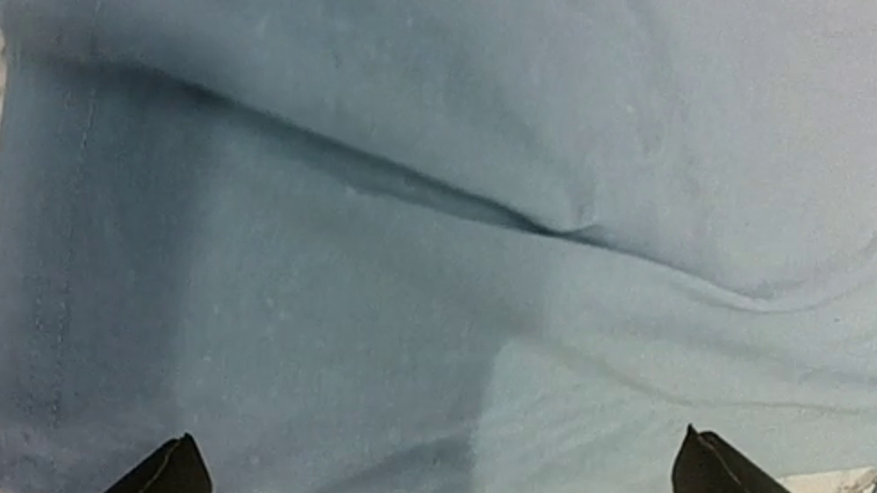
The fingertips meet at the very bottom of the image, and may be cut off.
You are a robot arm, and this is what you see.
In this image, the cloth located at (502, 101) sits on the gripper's right.
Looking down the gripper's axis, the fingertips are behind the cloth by 8.3 centimeters.
